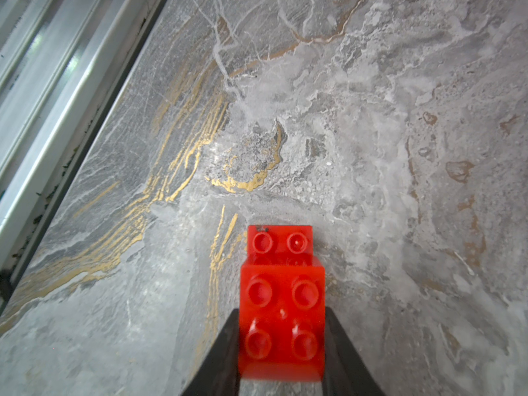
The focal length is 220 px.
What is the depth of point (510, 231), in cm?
12.4
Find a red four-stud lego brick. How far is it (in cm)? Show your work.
Pixel: (281, 312)
Endpoints: (240, 302), (324, 303)
Apparent span = sqrt((324 - 240)^2 + (303 - 302)^2) = 84 px
Actual span ≈ 3.1 cm
Depth = focal length * actual span / apparent span = 220 * 3.1 / 84 = 8.1 cm
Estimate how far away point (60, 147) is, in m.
0.131
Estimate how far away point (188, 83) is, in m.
0.136
